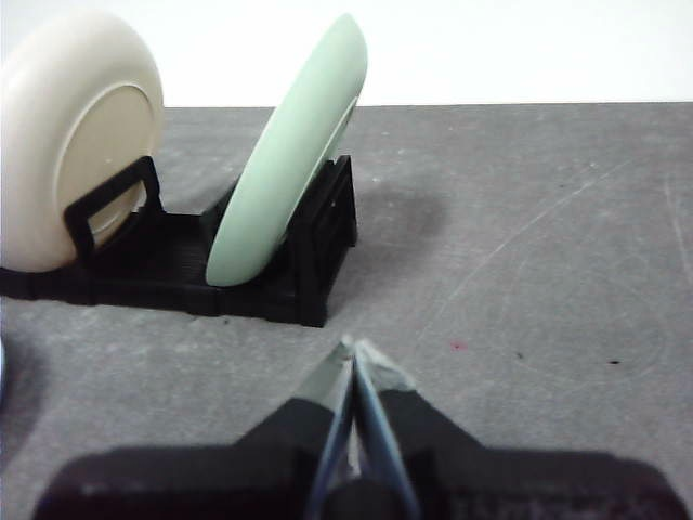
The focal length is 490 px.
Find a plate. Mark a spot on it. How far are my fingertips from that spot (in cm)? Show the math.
Where the fingertips would meet: pixel (354, 352), depth ~ 13.4 cm
Plate: pixel (301, 134), depth ~ 25.0 cm
Ahead = object depth - fingertip depth = 25.0 - 13.4 = 11.6 cm
Right of the fingertips ~ -2.7 cm
Down from the fingertips ~ -8.9 cm
Total distance = sqrt(ahead**2 + right**2 + down**2) = sqrt(11.6**2 + (-2.7)**2 + (-8.9)**2) = 14.9 cm
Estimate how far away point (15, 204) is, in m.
0.29
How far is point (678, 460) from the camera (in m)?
0.23
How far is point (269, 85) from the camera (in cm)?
77.1
